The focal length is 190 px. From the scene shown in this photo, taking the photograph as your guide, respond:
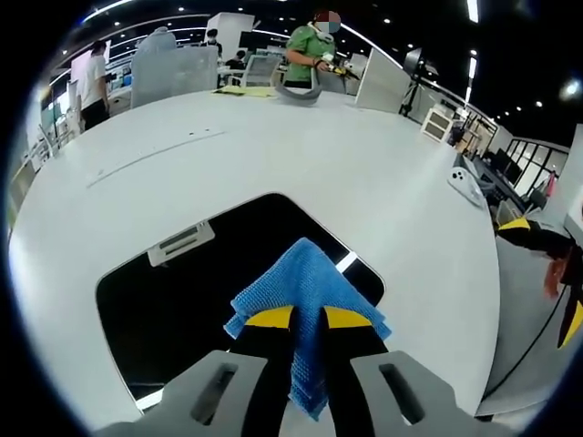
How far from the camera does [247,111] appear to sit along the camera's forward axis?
0.449 m

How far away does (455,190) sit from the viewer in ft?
1.317

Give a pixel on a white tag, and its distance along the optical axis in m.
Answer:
(180, 242), 0.147 m

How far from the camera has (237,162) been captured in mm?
257

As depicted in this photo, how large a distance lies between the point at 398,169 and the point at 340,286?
0.333m

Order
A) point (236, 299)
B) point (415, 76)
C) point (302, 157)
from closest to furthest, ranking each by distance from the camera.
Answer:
point (236, 299) < point (302, 157) < point (415, 76)

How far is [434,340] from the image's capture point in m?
0.128

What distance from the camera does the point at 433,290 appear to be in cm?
16.9

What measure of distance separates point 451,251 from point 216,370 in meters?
0.305

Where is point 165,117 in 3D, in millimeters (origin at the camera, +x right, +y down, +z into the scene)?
(-380, -290, 371)

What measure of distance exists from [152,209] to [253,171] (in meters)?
0.141

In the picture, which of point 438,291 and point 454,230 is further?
point 454,230

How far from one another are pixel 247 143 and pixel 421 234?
12.27 inches

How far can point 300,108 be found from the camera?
55.7cm

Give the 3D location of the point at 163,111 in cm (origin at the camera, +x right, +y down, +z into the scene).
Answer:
(-44.3, -35.3, 41.4)

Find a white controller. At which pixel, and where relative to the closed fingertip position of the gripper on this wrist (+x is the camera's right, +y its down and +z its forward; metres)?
[465,181], offset (0.440, -0.162, 0.250)

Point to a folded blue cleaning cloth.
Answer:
(304, 282)

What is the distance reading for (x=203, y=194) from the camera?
0.656 feet

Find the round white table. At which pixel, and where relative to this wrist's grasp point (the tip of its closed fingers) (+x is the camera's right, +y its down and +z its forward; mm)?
[273,154], offset (-44, -159, 167)

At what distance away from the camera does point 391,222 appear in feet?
0.765

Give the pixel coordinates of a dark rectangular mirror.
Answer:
(182, 291)

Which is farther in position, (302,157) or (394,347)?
(302,157)
